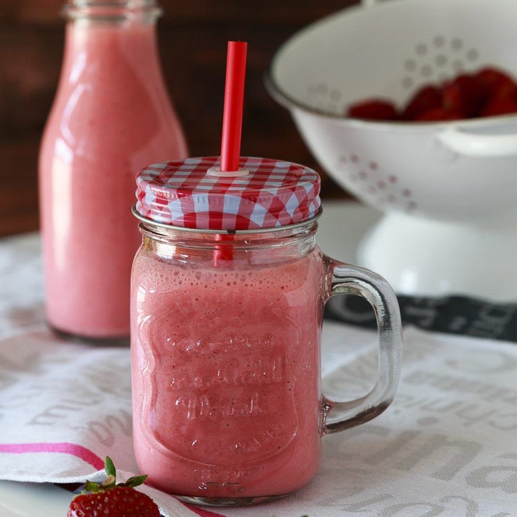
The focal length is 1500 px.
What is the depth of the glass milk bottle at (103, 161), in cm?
74.1
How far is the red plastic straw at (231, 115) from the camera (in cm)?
58.2
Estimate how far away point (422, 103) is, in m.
0.875
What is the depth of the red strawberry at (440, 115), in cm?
83.4
